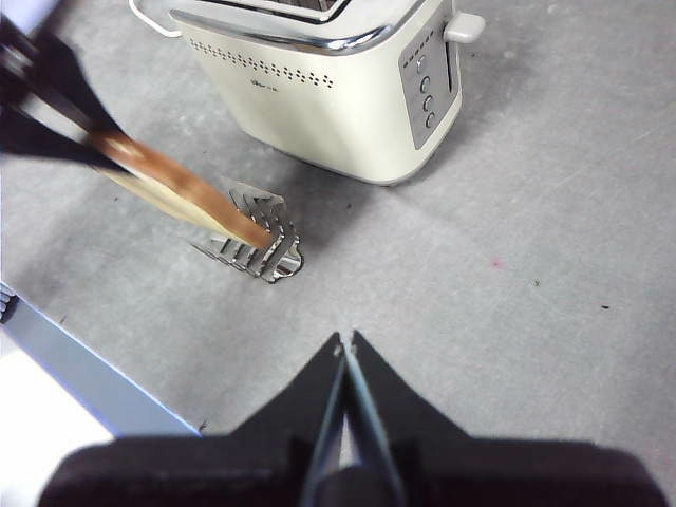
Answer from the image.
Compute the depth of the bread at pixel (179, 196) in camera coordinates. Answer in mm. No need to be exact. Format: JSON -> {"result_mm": 310}
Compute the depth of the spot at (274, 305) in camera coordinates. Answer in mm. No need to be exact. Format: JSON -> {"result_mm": 456}
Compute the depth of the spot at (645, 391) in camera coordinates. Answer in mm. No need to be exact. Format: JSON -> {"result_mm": 342}
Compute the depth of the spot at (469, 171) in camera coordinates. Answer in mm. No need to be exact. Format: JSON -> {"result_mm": 474}
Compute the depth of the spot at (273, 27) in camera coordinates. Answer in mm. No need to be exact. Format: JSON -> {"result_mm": 368}
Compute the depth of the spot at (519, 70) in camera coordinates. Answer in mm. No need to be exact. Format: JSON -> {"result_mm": 521}
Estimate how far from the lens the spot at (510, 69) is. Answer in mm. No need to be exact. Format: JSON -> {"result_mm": 525}
